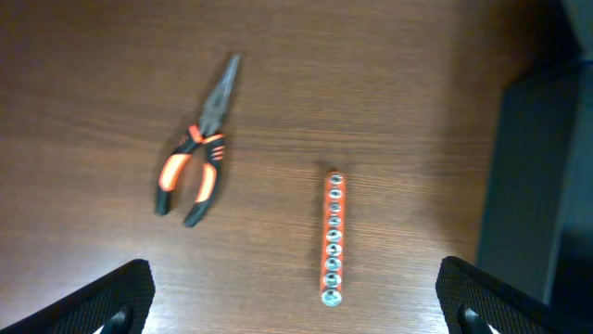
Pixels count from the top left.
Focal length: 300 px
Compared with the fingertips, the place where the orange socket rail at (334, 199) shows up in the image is higher.
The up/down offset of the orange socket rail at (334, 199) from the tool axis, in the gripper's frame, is 7.5 centimeters down.
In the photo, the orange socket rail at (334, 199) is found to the right of the gripper.
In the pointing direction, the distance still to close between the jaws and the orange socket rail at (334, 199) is 16.4 centimeters.
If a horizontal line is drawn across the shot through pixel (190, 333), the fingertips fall above it.
